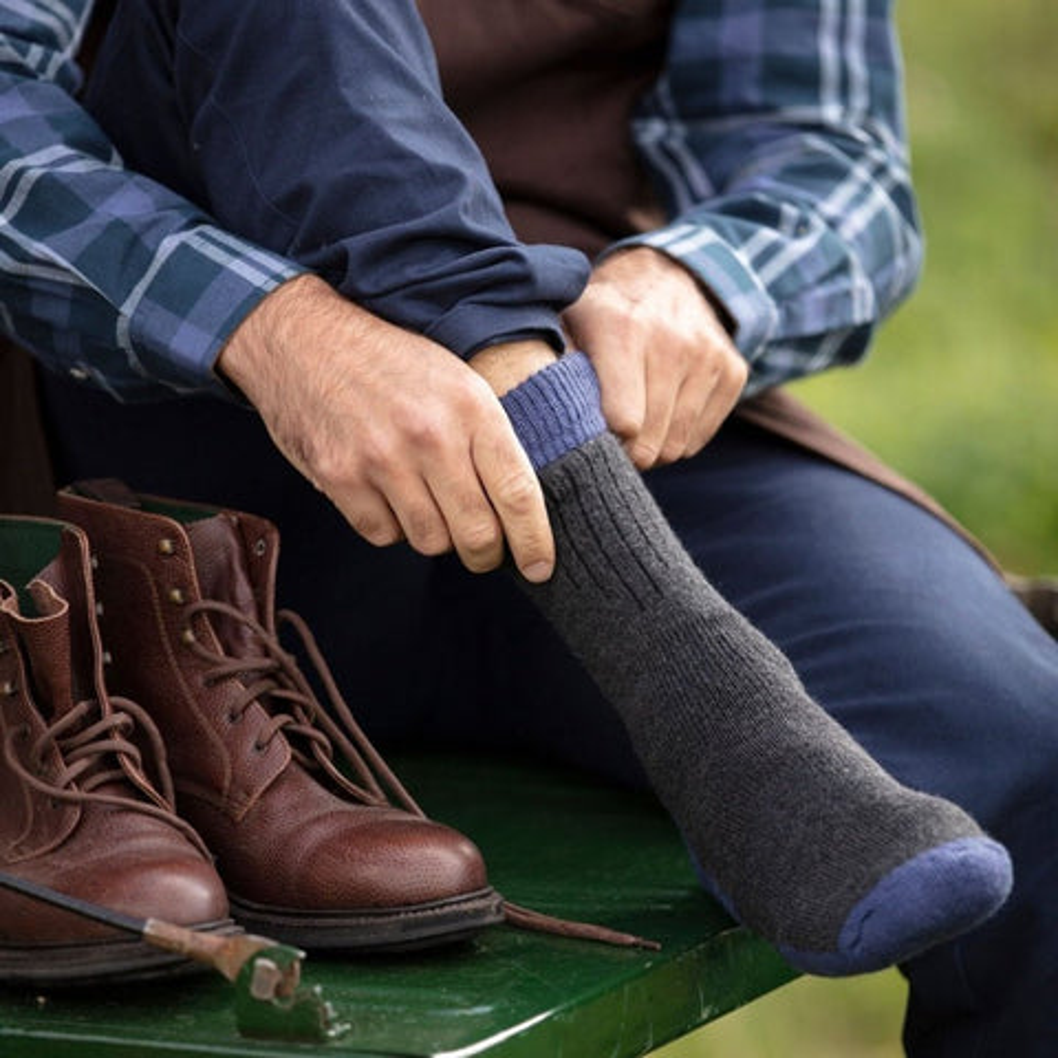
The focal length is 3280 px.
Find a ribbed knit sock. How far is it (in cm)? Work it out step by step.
Pixel: (737, 721)
Endpoints: (503, 400), (909, 955)
Apparent size = √((909 − 503)² + (955 − 400)²) = 688 px
Actual size ≈ 35.9 cm
Depth = focal length × actual size / apparent size = 3280 × 35.9 / 688 = 171.2 cm
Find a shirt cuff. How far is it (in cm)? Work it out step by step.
Pixel: (197, 307)
Endpoints: (142, 373), (247, 243)
Apparent size = √((247 − 142)² + (373 − 243)²) = 167 px
Actual size ≈ 9.2 cm
Depth = focal length × actual size / apparent size = 3280 × 9.2 / 167 = 180.7 cm
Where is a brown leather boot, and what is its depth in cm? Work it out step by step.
Pixel: (267, 739)
Endpoints: (95, 483), (408, 946)
Apparent size = √((408 − 95)² + (946 − 483)²) = 559 px
Actual size ≈ 29.3 cm
Depth = focal length × actual size / apparent size = 3280 × 29.3 / 559 = 171.9 cm
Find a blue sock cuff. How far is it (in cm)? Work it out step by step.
Pixel: (556, 408)
Endpoints: (530, 459), (589, 360)
Apparent size = √((589 − 530)² + (459 − 360)²) = 115 px
Actual size ≈ 6.2 cm
Depth = focal length × actual size / apparent size = 3280 × 6.2 / 115 = 176.8 cm
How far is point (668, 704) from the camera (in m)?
1.724
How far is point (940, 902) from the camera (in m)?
1.599
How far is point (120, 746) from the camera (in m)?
1.672
